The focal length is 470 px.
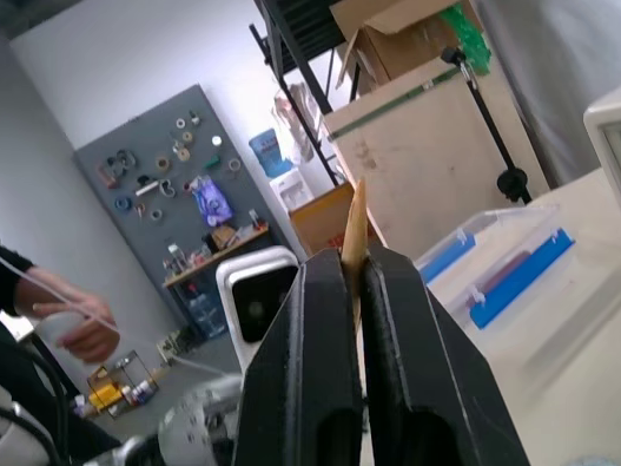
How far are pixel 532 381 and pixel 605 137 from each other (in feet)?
0.70

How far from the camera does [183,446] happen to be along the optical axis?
0.33m

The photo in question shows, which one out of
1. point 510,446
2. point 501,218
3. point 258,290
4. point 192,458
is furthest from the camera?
point 501,218

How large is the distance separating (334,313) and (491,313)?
401mm

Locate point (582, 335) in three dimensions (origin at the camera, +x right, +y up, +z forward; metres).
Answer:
(0.243, -0.092, 0.407)

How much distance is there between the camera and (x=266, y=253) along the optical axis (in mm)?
276

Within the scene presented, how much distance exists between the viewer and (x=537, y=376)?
39.1cm

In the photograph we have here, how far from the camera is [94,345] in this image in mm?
778

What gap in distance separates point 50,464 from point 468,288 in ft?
1.19

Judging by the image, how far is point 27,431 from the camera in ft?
1.03

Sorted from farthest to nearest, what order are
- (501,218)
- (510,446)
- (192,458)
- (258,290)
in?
(501,218) → (192,458) → (258,290) → (510,446)

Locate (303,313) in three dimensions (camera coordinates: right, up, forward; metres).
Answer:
(-0.001, -0.012, 0.070)

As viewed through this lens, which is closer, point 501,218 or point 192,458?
point 192,458

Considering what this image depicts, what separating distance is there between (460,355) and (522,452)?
14 mm

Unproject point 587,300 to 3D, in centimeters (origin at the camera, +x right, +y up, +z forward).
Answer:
(27.4, -6.6, 45.0)

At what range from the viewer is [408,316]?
6.8cm

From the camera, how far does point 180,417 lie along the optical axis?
0.34 m

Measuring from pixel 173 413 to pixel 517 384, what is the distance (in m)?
0.28

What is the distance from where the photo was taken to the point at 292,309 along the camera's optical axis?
0.07 m

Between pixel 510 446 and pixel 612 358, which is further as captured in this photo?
pixel 612 358

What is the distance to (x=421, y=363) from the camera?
0.203ft

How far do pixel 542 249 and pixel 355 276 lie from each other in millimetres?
457

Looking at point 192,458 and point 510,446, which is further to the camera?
point 192,458
